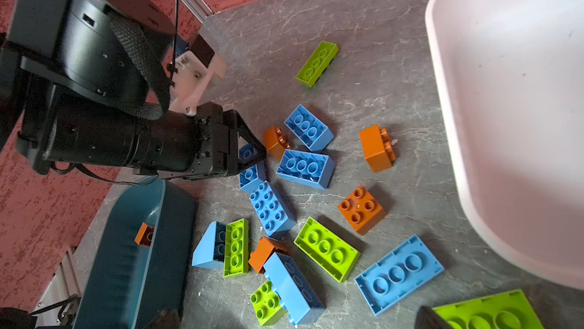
Input: Which side of centre, left or right, is the only one the blue brick located at (409, 265) is present in?
[a] left
[b] right
Output: [b] right
Input: Facing the camera, which way do I nudge the blue brick located at (409, 265) so it gets nearer the green brick located at (497, 322), my left or right?
[a] left
[b] right
Output: [a] left
